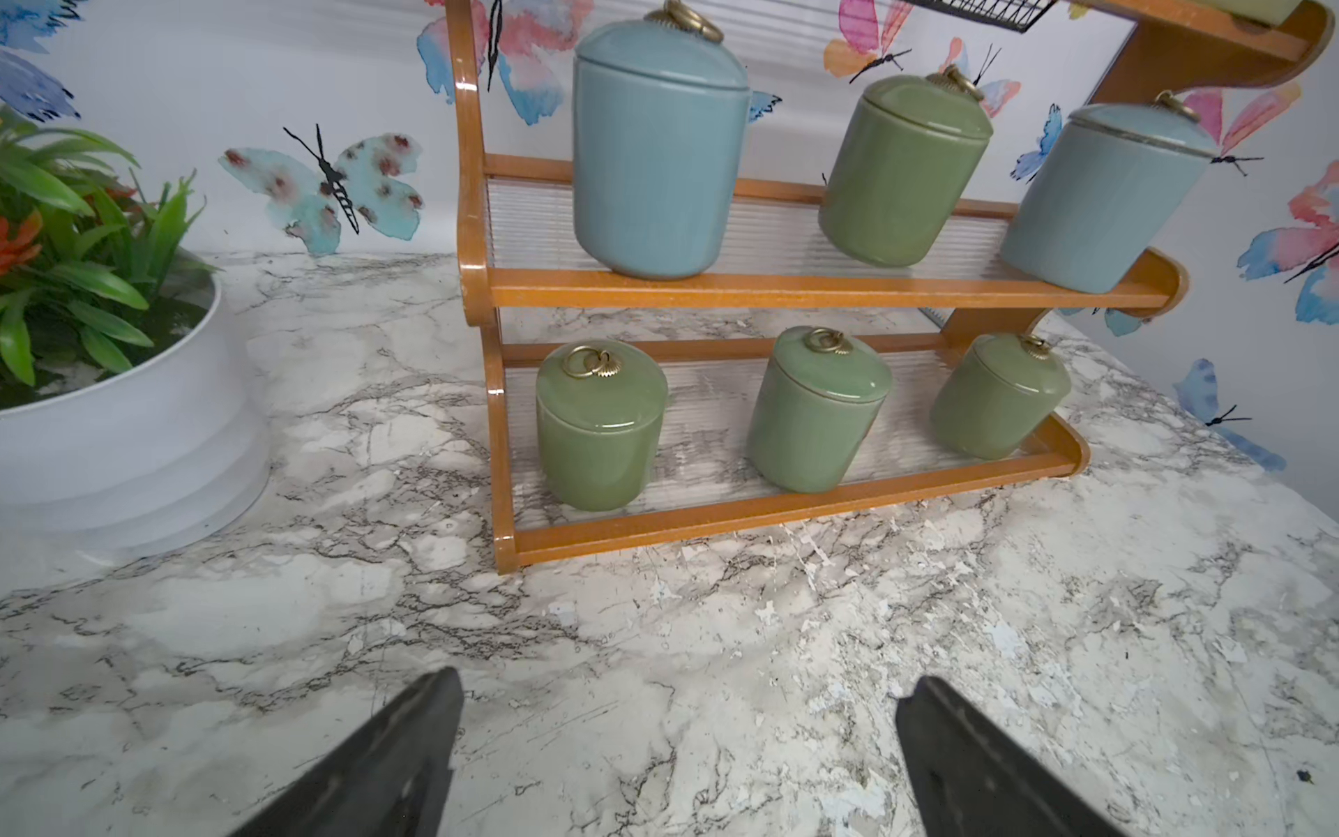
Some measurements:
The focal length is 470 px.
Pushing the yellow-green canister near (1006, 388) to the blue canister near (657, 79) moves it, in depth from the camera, closer
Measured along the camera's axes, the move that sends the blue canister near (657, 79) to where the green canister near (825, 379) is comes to 9.8 cm right, 9.1 cm down and 11.6 cm forward.
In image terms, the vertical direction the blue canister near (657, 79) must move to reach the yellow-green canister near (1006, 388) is down.
